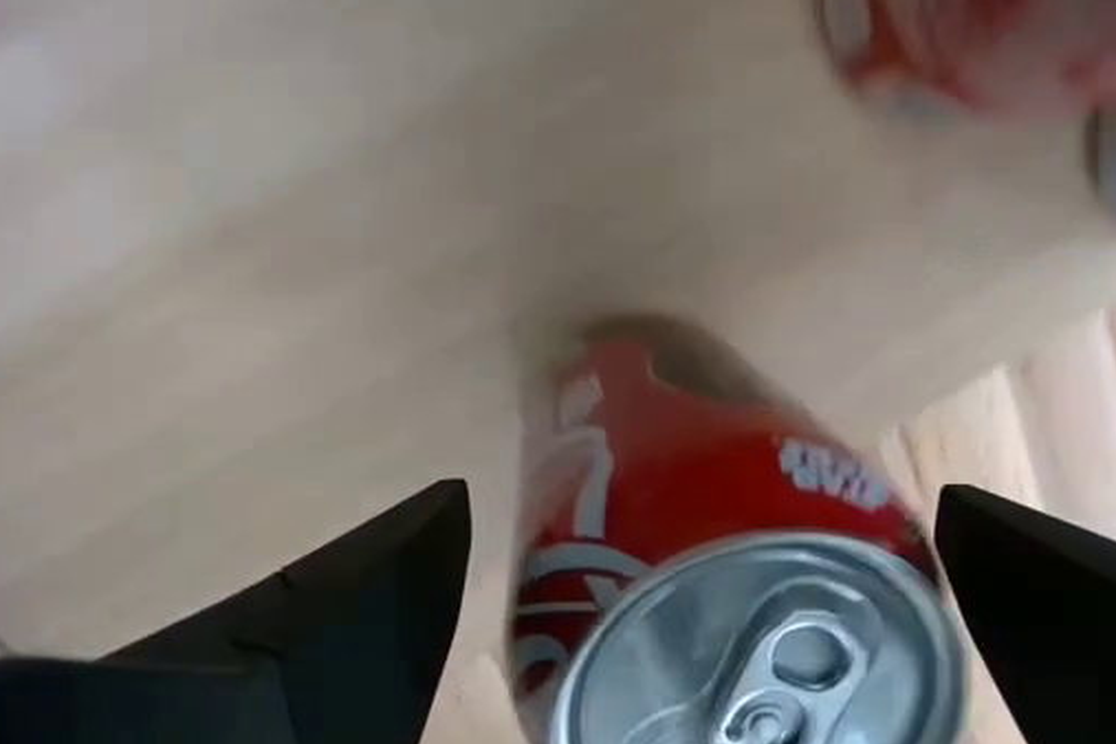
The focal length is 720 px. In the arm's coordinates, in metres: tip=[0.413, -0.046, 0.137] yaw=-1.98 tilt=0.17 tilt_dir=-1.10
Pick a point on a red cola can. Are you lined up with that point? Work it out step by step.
Red cola can: at (720, 586)
Spot straight below the gripper: (723, 509)
Error right in the picture ~ -0.007 m
Error up in the picture ~ 0.003 m
Picture right, in the arm's axes = (cos(yaw), sin(yaw)) = (cos(-1.98), sin(-1.98)) = (-0.398, -0.917)
Picture up, in the arm's axes = (-sin(yaw), cos(yaw)) = (0.917, -0.398)
Move = error right * picture right + error up * picture up = -0.007 * (-0.398, -0.917) + 0.003 * (0.917, -0.398) = (0.006, 0.005) m
New position = tip + move = (0.413, -0.046) + (0.006, 0.005) = (0.419, -0.041) m
Distance to move = sqrt(0.006**2 + 0.005**2) = 0.008 m
Lined up (within 0.02 m)? 0.008 < 0.02, so yes
